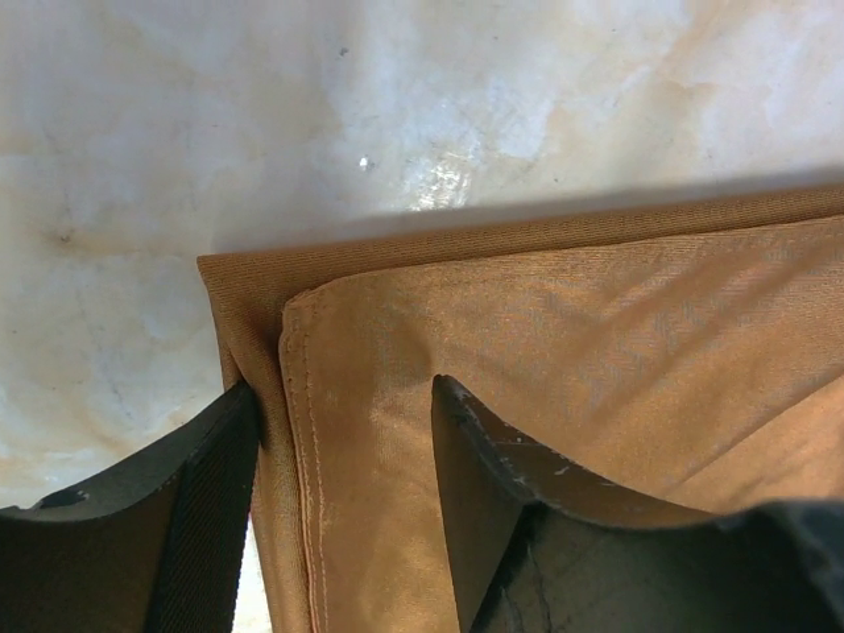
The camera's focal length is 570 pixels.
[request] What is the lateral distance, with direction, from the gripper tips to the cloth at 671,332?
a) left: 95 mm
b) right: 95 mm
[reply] b
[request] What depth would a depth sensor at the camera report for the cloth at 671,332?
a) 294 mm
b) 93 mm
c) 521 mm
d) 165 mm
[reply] d
